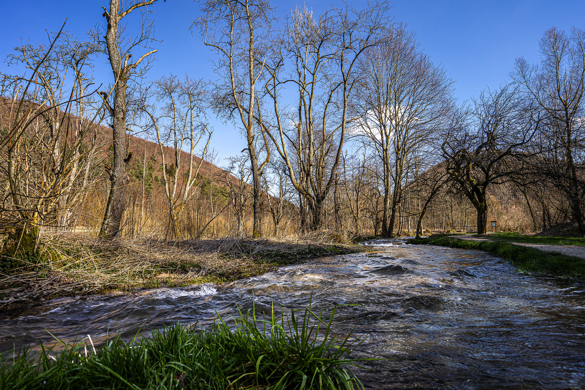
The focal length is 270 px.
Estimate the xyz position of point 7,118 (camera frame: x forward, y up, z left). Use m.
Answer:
(3.71, 1.06, 3.92)

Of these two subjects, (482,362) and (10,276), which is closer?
(482,362)

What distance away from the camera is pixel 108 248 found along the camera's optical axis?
5.62 m

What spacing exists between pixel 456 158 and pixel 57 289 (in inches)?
675

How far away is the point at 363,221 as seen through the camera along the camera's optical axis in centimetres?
2589

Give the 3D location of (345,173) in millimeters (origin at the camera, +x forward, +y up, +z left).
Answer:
(18828, 1502, -3673)

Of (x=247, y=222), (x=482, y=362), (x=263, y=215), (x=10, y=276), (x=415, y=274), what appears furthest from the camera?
(x=263, y=215)

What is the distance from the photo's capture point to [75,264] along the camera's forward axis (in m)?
4.68

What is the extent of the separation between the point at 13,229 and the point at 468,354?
19.0ft

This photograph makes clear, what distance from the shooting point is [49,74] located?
27.2 feet

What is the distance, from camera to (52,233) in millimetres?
4797

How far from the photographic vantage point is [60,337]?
104 inches

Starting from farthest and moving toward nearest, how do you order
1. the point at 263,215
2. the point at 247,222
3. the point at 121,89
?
1. the point at 263,215
2. the point at 247,222
3. the point at 121,89

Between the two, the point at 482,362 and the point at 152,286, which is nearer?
the point at 482,362

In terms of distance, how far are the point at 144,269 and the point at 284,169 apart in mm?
8303

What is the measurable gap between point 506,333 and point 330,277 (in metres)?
3.24

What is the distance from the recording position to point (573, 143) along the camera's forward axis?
39.7 ft

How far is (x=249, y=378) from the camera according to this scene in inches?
59.6

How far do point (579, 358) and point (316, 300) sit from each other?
98.2 inches

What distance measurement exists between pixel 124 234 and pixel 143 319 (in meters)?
5.34

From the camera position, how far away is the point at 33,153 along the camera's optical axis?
15.1ft

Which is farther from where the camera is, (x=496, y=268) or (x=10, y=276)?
(x=496, y=268)

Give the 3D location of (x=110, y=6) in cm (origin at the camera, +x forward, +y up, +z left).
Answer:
(761, 532, 513)
